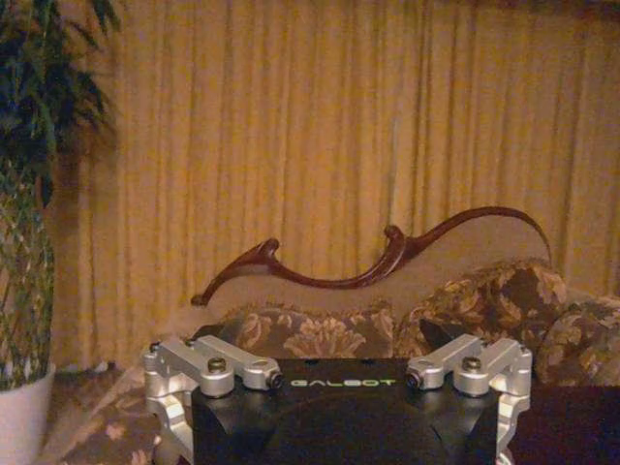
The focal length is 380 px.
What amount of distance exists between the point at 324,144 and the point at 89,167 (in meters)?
1.296

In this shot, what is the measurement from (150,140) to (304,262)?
1.100m

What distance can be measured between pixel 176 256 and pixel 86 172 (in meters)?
0.654

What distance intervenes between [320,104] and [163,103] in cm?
86.8

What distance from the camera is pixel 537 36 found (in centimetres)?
231.0

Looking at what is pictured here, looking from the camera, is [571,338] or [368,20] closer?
[571,338]

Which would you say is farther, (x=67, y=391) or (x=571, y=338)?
(x=67, y=391)

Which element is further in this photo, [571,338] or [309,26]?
[309,26]

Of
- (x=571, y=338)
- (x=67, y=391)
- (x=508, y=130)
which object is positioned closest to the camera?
(x=571, y=338)

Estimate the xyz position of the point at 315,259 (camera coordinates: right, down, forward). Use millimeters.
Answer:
(22, 128, 2292)

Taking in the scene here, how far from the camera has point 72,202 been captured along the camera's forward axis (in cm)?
205.8

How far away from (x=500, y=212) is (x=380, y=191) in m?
0.685

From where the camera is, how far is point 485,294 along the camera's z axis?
1.543 metres

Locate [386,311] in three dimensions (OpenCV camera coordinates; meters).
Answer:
(0.307, 0.305, 1.574)

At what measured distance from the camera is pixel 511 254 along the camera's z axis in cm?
174.7

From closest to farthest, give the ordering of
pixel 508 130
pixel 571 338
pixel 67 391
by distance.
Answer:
pixel 571 338 → pixel 67 391 → pixel 508 130

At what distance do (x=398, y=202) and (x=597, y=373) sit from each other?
1307 mm

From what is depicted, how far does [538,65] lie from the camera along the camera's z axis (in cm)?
232.4

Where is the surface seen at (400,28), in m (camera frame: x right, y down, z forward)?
(0.515, -1.211, 2.190)

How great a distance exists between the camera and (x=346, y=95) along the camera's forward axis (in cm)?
218.6

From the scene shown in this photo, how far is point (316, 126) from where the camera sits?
7.178ft

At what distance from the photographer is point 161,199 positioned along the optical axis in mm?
2136

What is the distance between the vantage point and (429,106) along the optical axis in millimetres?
2254
